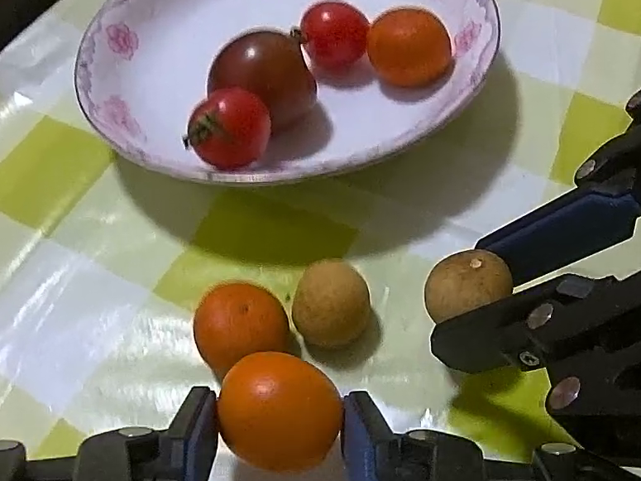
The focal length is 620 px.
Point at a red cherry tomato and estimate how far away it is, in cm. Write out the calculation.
Position in the image: (231, 124)
Endpoints: (204, 161), (256, 96)
Apparent span = √((256 - 204)² + (161 - 96)²) = 83 px
Actual span ≈ 2.8 cm
Depth = focal length × actual span / apparent span = 620 × 2.8 / 83 = 20.9 cm
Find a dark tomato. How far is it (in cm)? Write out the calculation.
Position in the image: (263, 60)
Endpoints: (224, 48), (314, 103)
Apparent span = √((314 - 224)² + (103 - 48)²) = 105 px
Actual span ≈ 3.9 cm
Depth = focal length × actual span / apparent span = 620 × 3.9 / 105 = 23.0 cm
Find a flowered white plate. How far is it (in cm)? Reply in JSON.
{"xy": [148, 50], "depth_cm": 27.5}
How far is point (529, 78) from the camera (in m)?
0.25
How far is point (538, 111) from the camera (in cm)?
23.9
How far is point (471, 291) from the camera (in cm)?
15.8
